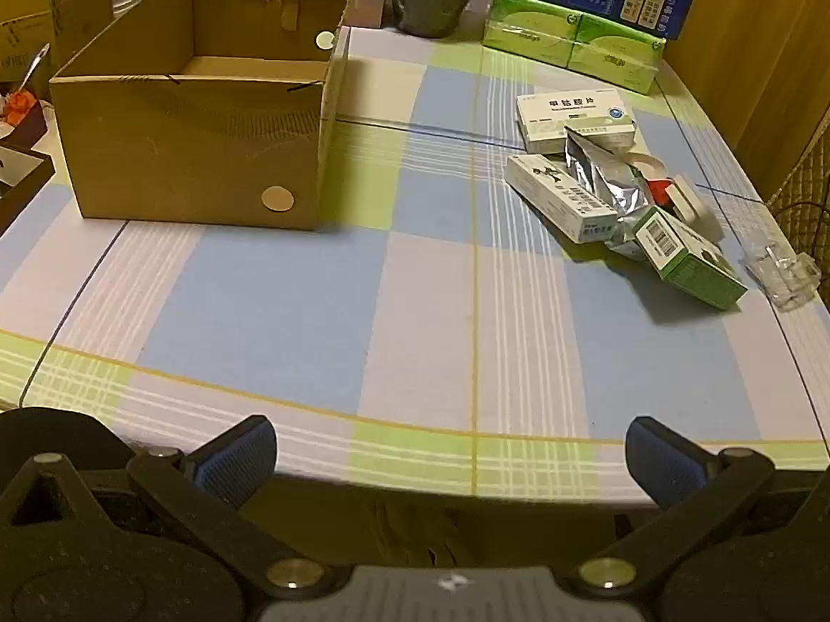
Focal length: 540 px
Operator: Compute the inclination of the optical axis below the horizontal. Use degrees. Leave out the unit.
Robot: 48
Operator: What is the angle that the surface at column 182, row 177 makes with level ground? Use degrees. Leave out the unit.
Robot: 90
